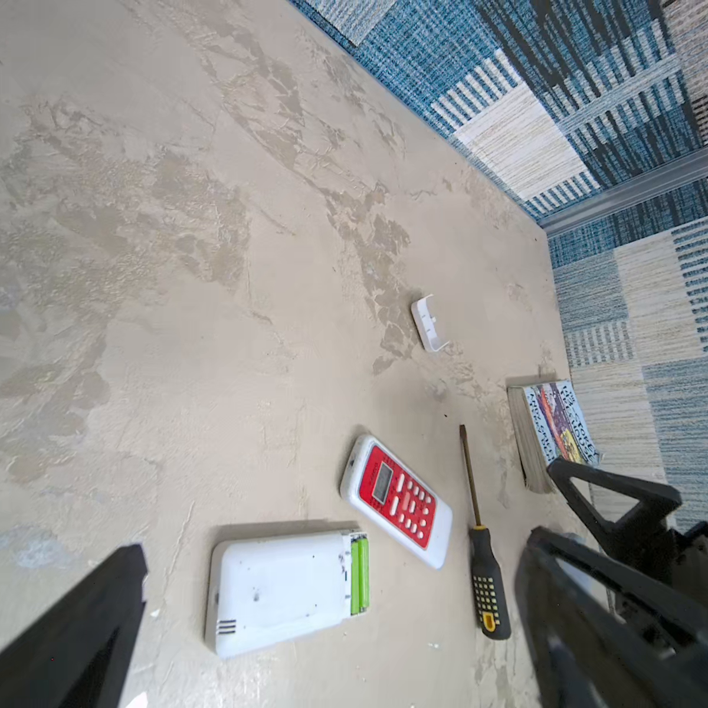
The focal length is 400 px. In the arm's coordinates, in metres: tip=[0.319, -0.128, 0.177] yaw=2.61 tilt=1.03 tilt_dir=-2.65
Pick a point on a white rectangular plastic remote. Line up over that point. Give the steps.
White rectangular plastic remote: at (380, 488)
Spot straight below the gripper: (121, 532)
Error right in the image ≈ 0.185 m
Error up in the image ≈ 0.022 m
Image right, in the arm's axes = (cos(yaw), sin(yaw)) = (cos(2.61), sin(2.61)) = (-0.862, 0.507)
Image up, in the arm's axes = (-sin(yaw), cos(yaw)) = (-0.507, -0.862)
Move = error right * image right + error up * image up = 0.185 * (-0.862, 0.507) + 0.022 * (-0.507, -0.862) = (-0.171, 0.075) m
Goal = tip + move = (0.319, -0.128) + (-0.171, 0.075) = (0.148, -0.053) m
Length of the move = sqrt((-0.171)^2 + 0.075^2) = 0.187 m
Lined up before moving (within 0.02 m)? 0.187 >= 0.02, so no
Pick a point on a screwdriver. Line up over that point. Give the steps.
Screwdriver: at (482, 564)
Spot straight below the gripper: (121, 532)
Error right in the image ≈ 0.341 m
Error up in the image ≈ -0.045 m
Image right, in the arm's axes = (cos(yaw), sin(yaw)) = (cos(2.61), sin(2.61)) = (-0.862, 0.507)
Image up, in the arm's axes = (-sin(yaw), cos(yaw)) = (-0.507, -0.862)
Move = error right * image right + error up * image up = 0.341 * (-0.862, 0.507) + (-0.045) * (-0.507, -0.862) = (-0.271, 0.212) m
Goal = tip + move = (0.319, -0.128) + (-0.271, 0.212) = (0.048, 0.084) m
Length of the move = sqrt((-0.271)^2 + 0.212^2) = 0.344 m
Lined up before moving (within 0.02 m)? 0.344 >= 0.02, so no
